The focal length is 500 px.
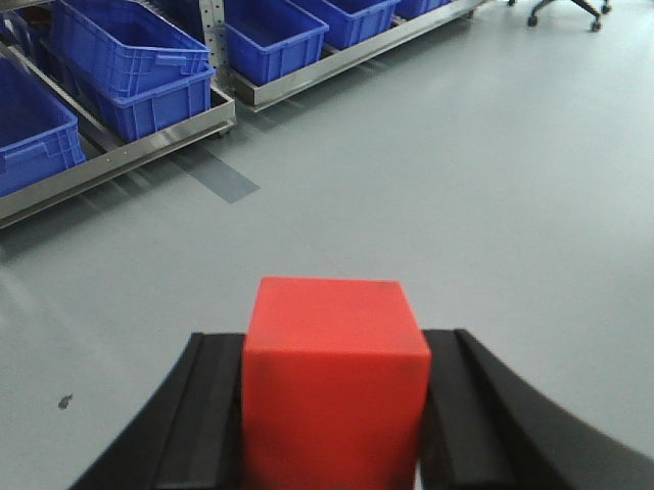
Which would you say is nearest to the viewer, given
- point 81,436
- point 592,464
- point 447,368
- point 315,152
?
point 592,464

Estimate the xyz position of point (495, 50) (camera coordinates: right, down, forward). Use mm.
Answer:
(857, -910, 2603)

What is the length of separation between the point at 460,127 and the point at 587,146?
1.560 ft

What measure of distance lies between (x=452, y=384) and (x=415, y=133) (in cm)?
201.0

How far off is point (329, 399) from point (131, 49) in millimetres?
1545

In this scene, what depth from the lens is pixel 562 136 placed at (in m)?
2.00

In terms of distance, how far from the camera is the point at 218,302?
140.9 cm

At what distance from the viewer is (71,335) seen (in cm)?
133.1

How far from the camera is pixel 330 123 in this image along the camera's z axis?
2.12 metres

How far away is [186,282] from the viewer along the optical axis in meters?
1.47

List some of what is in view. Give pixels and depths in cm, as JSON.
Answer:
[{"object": "red cube", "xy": [334, 378], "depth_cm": 9.8}]

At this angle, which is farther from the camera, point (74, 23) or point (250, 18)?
point (250, 18)

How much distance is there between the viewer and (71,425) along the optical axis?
1.15 metres

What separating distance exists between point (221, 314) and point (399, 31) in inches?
62.22

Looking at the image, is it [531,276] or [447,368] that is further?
[531,276]

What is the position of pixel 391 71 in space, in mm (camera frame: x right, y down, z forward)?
(312, -756, 2449)

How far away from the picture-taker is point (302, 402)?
101mm

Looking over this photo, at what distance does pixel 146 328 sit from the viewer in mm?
1348
